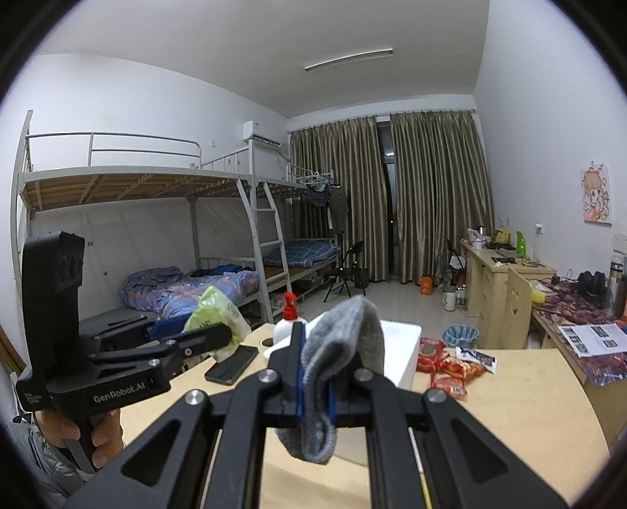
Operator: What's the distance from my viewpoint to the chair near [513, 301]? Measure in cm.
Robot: 79.1
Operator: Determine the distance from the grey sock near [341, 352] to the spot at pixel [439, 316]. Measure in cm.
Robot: 266.6
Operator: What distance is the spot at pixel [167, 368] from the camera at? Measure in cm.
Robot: 10.4
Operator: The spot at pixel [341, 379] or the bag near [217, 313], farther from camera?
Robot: bag near [217, 313]
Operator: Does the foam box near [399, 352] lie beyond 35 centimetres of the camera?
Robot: no
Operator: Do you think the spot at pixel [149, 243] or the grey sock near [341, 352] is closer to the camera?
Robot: grey sock near [341, 352]
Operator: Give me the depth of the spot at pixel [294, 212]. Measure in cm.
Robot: 425.3
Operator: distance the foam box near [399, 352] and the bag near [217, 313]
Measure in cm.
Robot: 22.8
